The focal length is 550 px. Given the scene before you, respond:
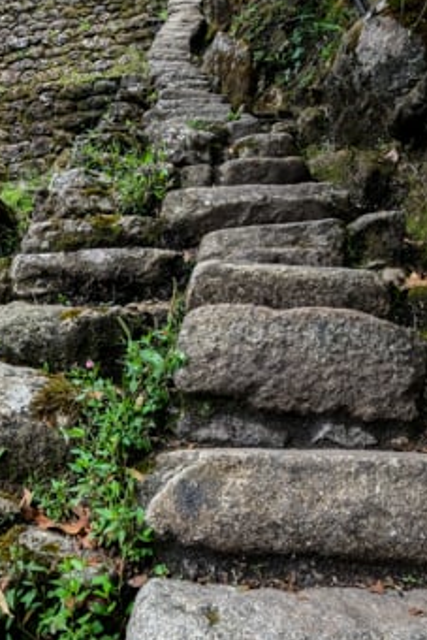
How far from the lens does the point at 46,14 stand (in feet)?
17.9

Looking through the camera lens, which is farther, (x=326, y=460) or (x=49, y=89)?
(x=49, y=89)

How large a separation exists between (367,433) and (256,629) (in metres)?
0.69

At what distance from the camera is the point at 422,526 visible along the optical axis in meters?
1.32

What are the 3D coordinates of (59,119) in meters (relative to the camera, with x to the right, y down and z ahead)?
(-1.22, -1.59, 4.17)

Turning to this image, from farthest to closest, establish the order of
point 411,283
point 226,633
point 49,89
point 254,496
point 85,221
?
1. point 49,89
2. point 85,221
3. point 411,283
4. point 254,496
5. point 226,633

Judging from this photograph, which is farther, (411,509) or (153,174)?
(153,174)

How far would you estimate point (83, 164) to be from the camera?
3.57 meters

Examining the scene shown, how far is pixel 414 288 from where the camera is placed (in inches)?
77.3

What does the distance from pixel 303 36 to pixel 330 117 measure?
0.91 meters

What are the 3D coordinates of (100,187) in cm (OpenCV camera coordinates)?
(-57, -67, 269)

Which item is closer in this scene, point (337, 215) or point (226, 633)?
point (226, 633)

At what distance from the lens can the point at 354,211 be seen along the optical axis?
2.49m

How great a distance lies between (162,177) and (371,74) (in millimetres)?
1087

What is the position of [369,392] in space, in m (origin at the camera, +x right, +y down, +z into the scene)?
(0.43, 0.20, 1.61)

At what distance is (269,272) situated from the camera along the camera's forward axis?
1881 millimetres

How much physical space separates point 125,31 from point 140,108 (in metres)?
1.63

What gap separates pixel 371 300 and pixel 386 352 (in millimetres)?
300

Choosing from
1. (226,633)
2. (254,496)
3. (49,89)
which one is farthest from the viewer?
(49,89)

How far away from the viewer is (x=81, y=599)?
1178mm

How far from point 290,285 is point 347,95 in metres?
1.42

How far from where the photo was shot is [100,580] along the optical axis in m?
1.20

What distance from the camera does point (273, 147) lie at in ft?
9.86
